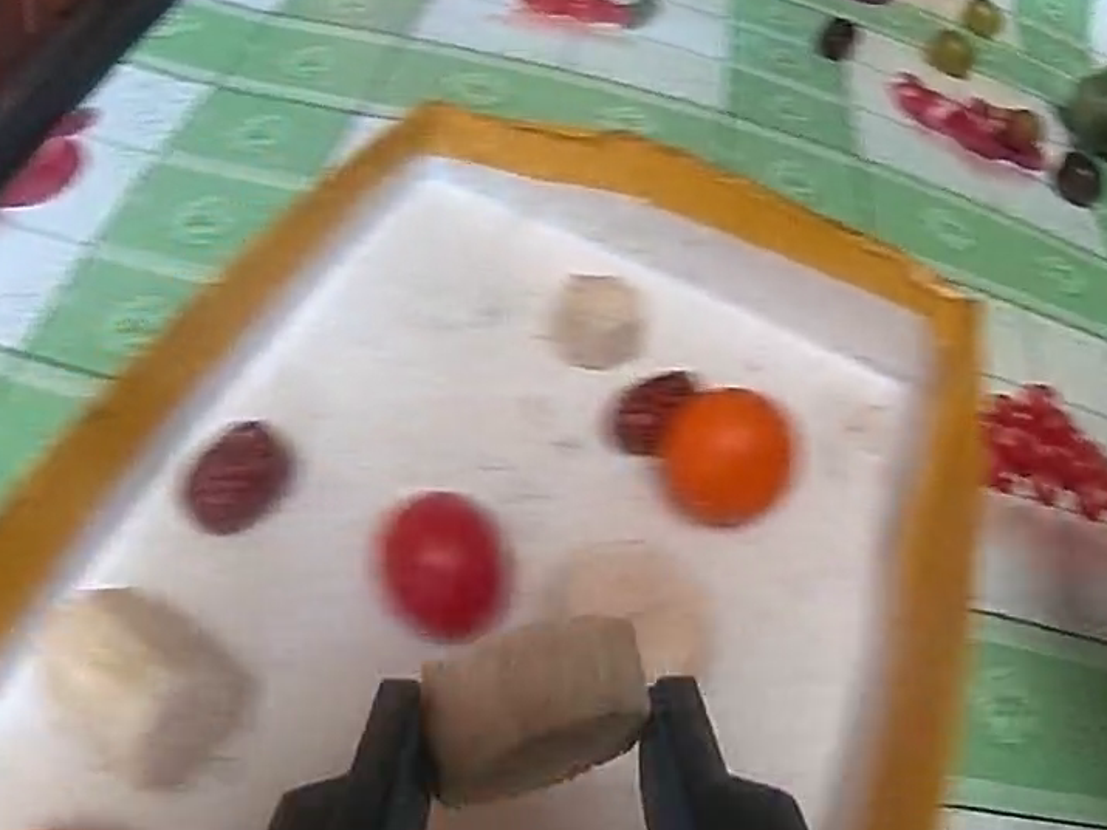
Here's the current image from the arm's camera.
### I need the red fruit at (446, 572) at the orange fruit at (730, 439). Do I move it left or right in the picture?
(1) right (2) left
1

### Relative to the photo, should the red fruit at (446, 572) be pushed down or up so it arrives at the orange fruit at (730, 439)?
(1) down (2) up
2

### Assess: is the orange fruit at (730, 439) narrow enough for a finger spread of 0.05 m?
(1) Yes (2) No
1

